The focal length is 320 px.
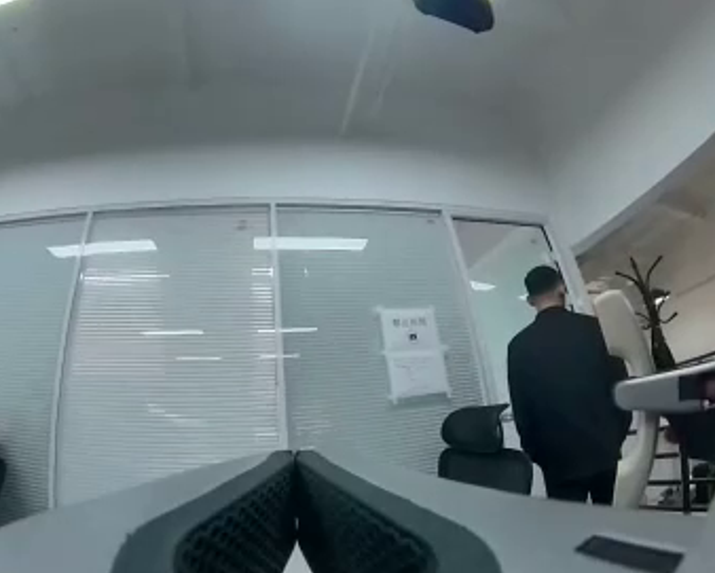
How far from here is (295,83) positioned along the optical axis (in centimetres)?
221.3

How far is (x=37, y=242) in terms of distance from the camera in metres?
1.278

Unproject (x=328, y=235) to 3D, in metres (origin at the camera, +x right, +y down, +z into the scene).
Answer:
(-0.156, -0.286, 1.773)

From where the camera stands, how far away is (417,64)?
222.5cm

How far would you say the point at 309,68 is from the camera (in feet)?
6.996

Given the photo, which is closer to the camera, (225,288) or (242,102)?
(225,288)

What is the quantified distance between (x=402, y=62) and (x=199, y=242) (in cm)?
202.0

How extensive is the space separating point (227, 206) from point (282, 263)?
1.588 feet

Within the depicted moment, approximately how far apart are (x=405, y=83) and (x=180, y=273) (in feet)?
7.294

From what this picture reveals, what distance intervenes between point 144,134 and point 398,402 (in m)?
2.300

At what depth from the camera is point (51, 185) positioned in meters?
1.424

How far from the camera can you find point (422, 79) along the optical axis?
2337 millimetres

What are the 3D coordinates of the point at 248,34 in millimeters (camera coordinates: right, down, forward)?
(-684, -1782, 1814)

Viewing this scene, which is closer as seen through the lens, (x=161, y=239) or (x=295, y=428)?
(x=295, y=428)

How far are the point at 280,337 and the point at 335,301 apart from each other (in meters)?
0.340

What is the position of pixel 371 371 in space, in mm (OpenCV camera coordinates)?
(72, 410, 1529)

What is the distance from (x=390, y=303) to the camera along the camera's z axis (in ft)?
5.585

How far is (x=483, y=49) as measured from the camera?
216.4 cm

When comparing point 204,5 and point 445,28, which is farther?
point 445,28

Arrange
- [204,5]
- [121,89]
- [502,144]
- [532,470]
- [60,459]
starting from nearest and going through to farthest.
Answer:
[532,470] → [60,459] → [204,5] → [121,89] → [502,144]

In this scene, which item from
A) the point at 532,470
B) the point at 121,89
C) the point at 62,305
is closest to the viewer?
the point at 532,470

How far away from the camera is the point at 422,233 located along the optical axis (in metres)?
1.955

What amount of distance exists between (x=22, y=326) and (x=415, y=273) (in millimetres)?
2186
